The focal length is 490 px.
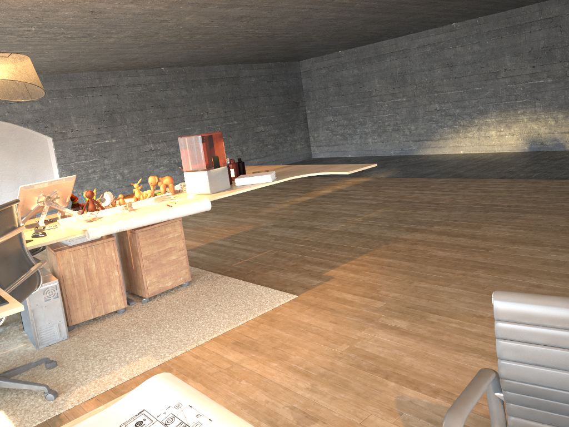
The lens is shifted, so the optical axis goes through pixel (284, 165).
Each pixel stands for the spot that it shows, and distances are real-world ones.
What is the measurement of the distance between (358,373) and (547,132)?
793 cm

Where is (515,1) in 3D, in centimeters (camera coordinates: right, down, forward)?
(376, -267, 797)

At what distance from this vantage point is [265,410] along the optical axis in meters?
2.16

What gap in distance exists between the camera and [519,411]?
1032 mm

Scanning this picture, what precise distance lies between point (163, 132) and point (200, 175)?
6.90 m

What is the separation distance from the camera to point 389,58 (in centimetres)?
1094

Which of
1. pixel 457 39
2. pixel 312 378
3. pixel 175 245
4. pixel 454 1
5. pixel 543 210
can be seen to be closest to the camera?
pixel 312 378

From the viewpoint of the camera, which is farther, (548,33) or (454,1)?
(548,33)

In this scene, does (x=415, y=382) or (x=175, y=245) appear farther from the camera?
(x=175, y=245)

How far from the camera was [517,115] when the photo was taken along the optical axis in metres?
9.11

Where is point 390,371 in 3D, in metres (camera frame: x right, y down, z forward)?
(0.50, 0.97, 2.32)

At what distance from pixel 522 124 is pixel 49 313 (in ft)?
28.0

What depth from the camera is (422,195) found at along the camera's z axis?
6128 mm

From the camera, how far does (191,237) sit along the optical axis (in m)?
5.62

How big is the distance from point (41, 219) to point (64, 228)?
0.33 meters

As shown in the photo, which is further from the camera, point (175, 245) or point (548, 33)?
point (548, 33)

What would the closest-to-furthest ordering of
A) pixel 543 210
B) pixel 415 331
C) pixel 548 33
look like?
pixel 415 331 < pixel 543 210 < pixel 548 33

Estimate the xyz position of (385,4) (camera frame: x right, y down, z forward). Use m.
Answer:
(1.37, -2.19, 6.64)

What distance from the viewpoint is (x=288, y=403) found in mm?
2181

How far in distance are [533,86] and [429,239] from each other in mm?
5913

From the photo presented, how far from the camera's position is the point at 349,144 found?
12233 mm

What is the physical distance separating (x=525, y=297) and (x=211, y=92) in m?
10.6

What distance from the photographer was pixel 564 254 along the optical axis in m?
3.50
